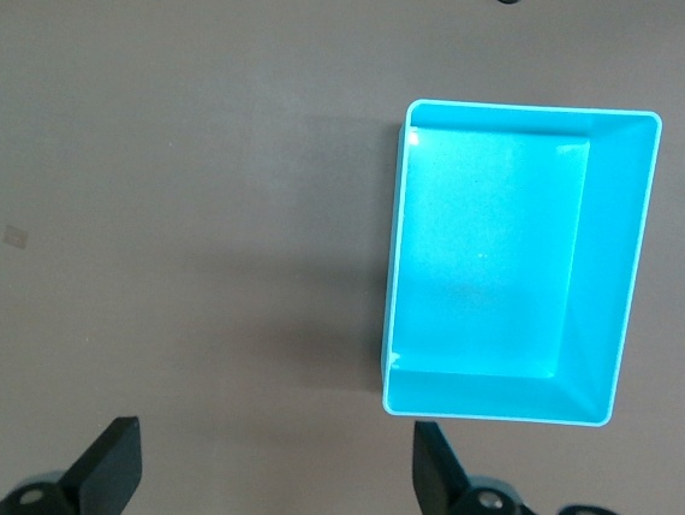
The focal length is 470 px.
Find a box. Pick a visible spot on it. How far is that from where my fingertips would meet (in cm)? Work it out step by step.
Where the fingertips would meet: at (281, 432), depth: about 16.4 cm
Box: at (620, 274), depth: about 47.4 cm
Ahead = object depth - fingertip depth = 47.4 - 16.4 = 31.0 cm
Right of the fingertips: about 32.8 cm
Down from the fingertips: about -4.7 cm
Total distance = sqrt(ahead^2 + right^2 + down^2) = sqrt(31.0^2 + 32.8^2 + (-4.7)^2) = 45.4 cm
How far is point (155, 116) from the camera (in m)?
0.543
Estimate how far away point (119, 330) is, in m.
0.587
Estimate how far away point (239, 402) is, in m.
0.599
